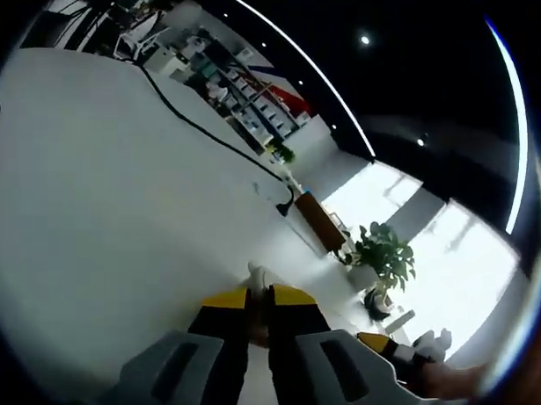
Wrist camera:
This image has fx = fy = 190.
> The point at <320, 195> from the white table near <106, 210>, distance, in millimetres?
Looks like 5055 millimetres.
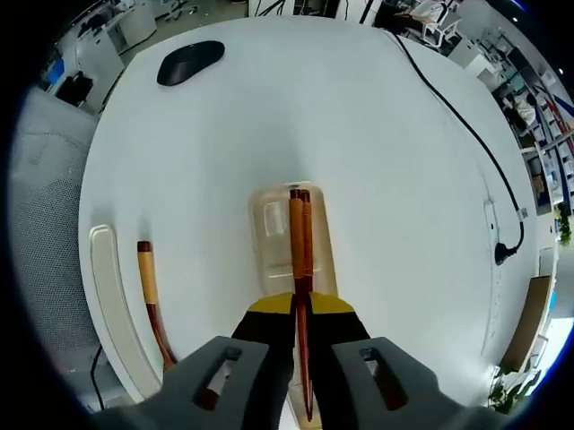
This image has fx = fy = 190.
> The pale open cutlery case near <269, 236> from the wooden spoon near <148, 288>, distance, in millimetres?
Looks like 125 millimetres.
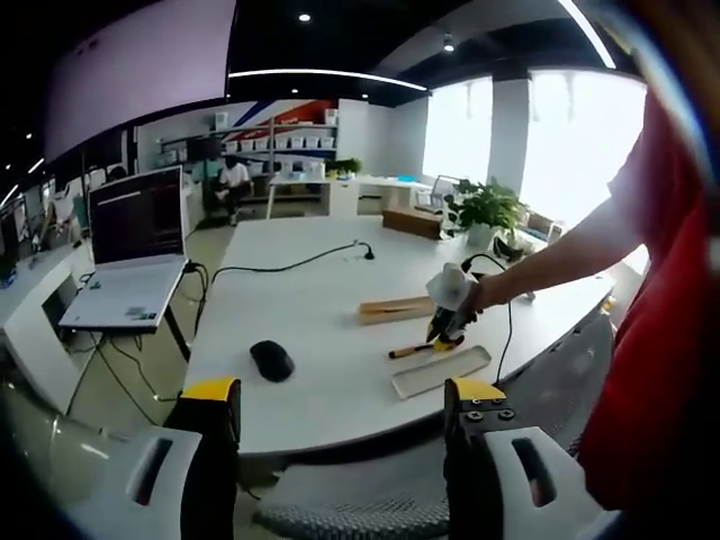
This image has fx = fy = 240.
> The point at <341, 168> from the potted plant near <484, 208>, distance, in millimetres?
Looks like 2793 millimetres.
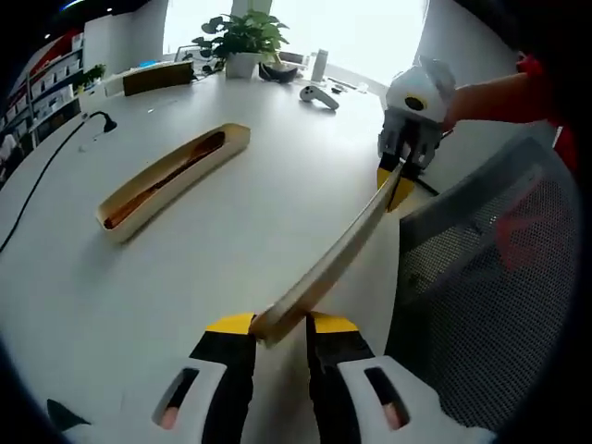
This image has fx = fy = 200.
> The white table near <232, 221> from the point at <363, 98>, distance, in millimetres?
Looks like 1171 millimetres.
